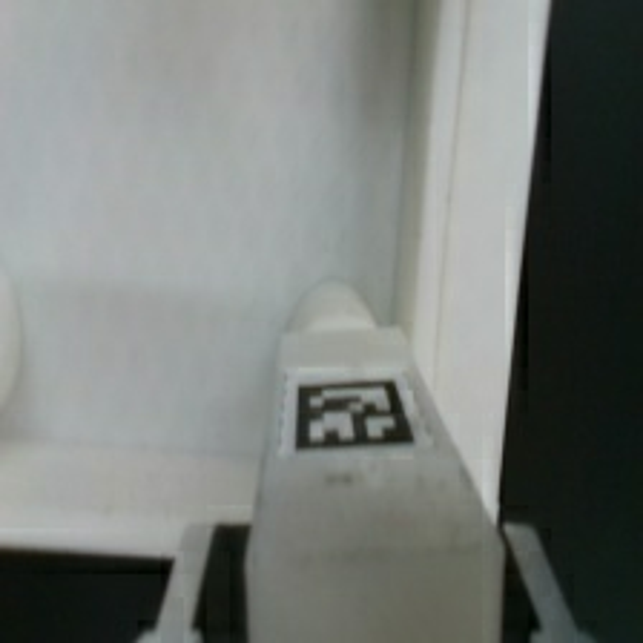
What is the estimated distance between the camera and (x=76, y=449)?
14.6 centimetres

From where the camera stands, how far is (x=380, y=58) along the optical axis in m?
0.140

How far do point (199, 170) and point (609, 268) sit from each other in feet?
0.446

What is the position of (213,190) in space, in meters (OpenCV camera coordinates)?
(-0.035, -0.022, 0.142)

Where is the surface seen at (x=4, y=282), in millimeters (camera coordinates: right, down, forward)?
(-100, -6, 141)

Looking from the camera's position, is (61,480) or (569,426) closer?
(61,480)

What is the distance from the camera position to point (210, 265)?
145 mm

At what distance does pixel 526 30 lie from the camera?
4.53 inches

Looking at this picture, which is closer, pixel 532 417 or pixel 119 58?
pixel 119 58

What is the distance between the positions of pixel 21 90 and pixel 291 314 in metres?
0.089

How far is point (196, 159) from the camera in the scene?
14.1 centimetres

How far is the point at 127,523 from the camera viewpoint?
0.126 metres

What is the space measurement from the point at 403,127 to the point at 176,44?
7.0cm

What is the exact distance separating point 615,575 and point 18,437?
0.210m

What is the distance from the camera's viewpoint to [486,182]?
0.393 feet

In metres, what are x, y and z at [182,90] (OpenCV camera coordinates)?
(-0.044, -0.039, 0.138)

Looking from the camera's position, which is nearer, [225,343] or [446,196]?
[446,196]

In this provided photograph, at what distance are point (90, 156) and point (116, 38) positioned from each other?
0.071ft

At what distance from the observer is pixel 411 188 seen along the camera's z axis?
0.131 metres

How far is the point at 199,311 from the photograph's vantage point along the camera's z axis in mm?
147

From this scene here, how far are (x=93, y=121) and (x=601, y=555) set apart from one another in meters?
0.192
